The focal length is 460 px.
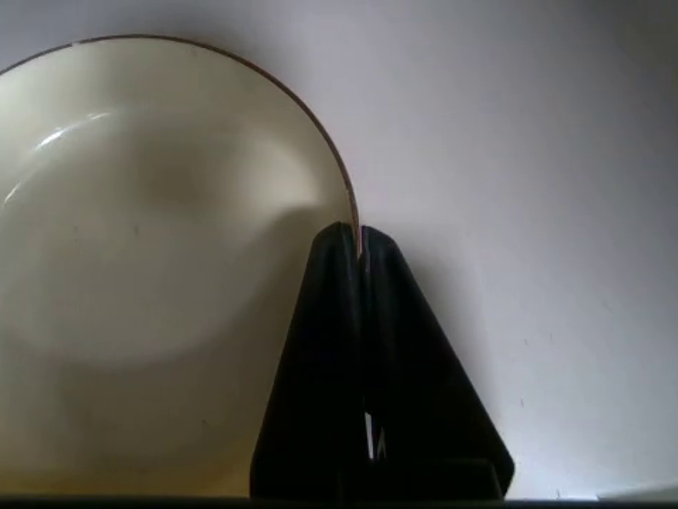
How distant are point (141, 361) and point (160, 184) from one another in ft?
0.220

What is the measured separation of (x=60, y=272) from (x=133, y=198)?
4.0cm

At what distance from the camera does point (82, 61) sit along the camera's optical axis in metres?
0.161

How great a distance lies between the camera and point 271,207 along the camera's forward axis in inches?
6.62

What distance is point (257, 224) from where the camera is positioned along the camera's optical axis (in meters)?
0.171

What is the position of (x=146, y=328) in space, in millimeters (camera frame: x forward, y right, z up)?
(169, -72, -28)

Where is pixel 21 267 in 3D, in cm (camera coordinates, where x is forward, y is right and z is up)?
(17.0, -12.1, -0.5)

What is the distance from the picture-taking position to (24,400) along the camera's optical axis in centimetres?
15.8

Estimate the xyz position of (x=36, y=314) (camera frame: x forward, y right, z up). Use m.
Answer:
(0.168, -0.114, -0.023)

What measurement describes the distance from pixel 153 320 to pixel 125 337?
1.2cm

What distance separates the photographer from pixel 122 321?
16.9 centimetres

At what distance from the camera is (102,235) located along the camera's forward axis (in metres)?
0.174

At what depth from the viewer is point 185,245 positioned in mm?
174

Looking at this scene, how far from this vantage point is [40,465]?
0.147 m

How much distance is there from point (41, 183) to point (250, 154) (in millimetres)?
85

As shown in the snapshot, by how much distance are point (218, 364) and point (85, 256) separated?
67mm

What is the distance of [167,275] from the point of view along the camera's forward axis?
17.3 centimetres

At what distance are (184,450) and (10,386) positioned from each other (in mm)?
68
